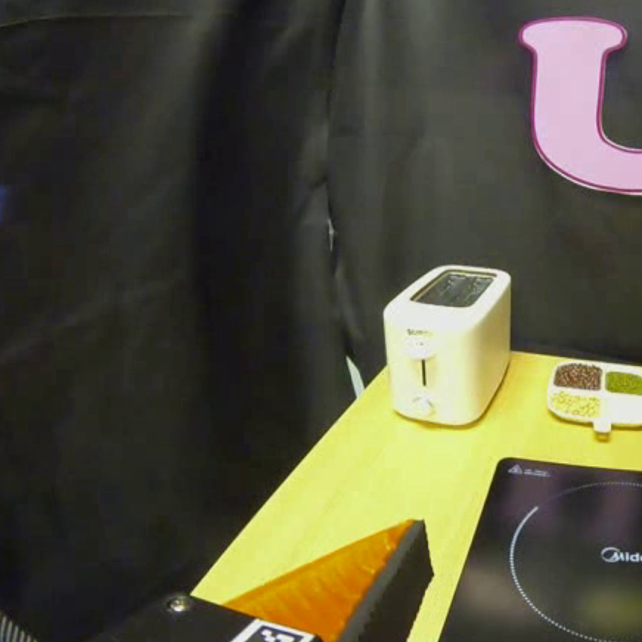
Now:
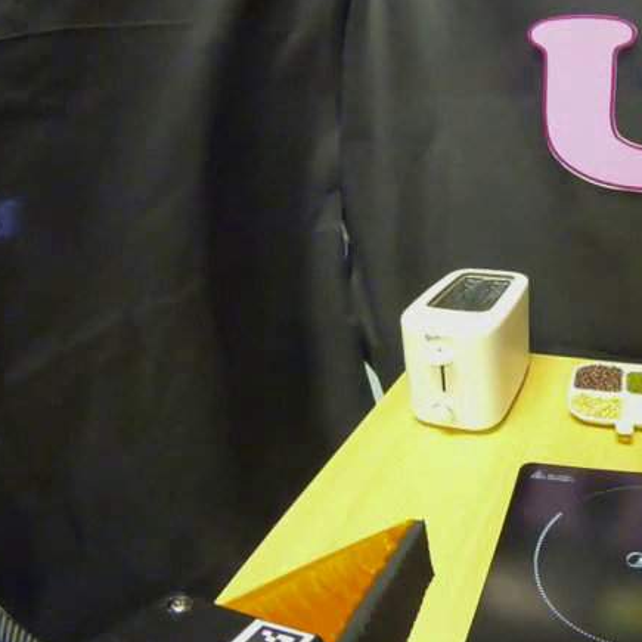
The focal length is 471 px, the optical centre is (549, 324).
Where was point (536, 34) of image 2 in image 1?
[527, 35]
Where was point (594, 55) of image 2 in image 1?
[584, 57]
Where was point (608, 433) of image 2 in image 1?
[586, 430]
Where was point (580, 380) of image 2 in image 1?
[560, 377]
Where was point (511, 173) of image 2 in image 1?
[497, 172]
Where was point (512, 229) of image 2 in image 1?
[497, 227]
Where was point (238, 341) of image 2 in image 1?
[221, 332]
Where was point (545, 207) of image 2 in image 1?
[529, 206]
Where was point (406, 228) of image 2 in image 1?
[392, 223]
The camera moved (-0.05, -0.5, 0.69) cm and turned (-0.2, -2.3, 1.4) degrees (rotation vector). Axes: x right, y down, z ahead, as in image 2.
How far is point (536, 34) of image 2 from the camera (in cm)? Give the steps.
Match in image 1: (527, 35)
Lens distortion: too large to triangulate
Depth by eye ~ 54.3 cm
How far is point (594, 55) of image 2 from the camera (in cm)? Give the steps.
Match in image 1: (584, 57)
Lens distortion: too large to triangulate
Depth by eye ~ 54.2 cm
